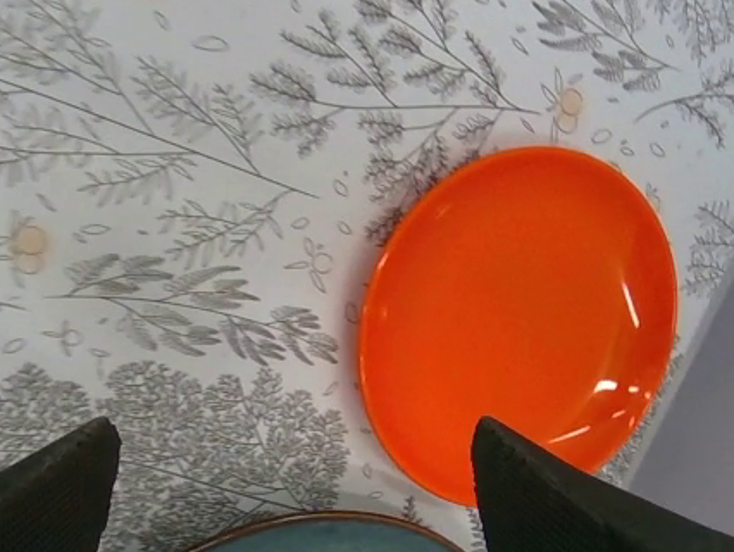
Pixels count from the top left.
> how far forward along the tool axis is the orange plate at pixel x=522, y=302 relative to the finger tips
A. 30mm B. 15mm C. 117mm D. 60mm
C. 117mm
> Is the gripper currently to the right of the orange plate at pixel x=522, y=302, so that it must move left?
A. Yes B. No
B. No
